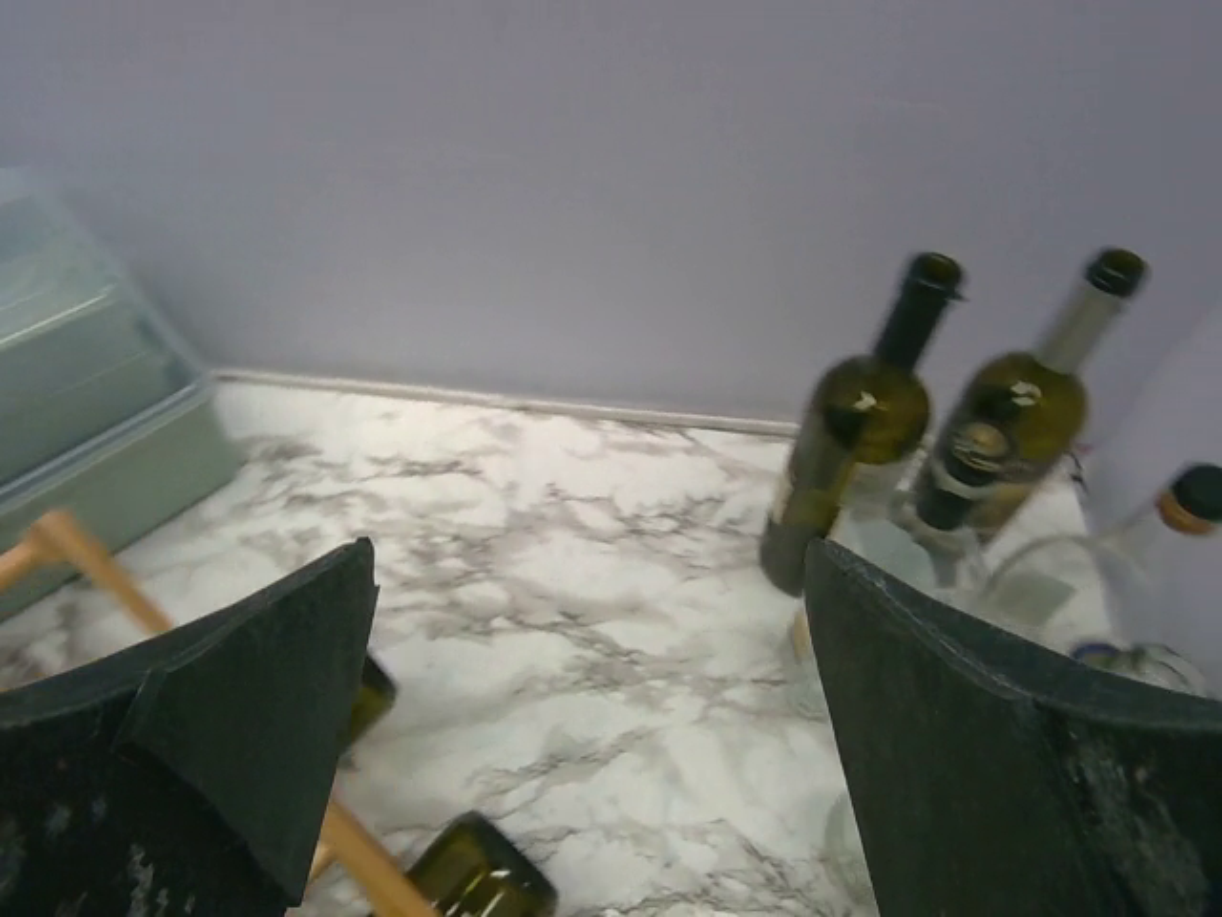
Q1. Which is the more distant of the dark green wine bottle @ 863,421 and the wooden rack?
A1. The dark green wine bottle is deeper.

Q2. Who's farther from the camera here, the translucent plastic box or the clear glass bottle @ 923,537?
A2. My answer is the translucent plastic box.

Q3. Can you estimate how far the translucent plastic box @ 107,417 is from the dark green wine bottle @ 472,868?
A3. 0.385 meters

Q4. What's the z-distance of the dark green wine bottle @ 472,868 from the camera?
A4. The camera is 0.375 meters from the dark green wine bottle @ 472,868.

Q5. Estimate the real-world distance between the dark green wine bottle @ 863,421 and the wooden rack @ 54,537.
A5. roughly 0.411 meters

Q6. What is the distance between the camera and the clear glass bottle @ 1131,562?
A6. 0.387 meters.

